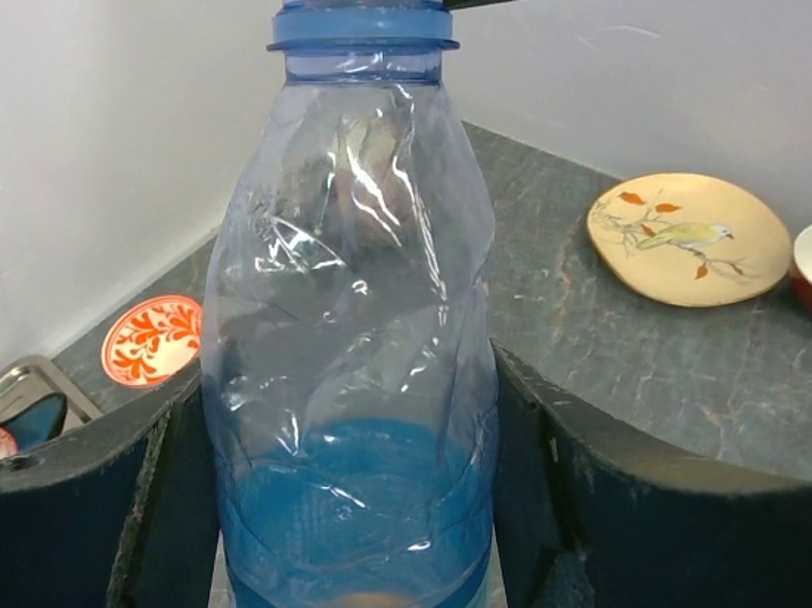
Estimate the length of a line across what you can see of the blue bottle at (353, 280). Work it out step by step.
Real size ≈ 5.0 cm
Endpoints: (207, 280), (484, 280)
Size in pixels = 484 − 207 = 277 px
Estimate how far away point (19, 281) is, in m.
0.65
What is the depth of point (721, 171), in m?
0.68
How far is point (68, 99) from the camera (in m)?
0.60
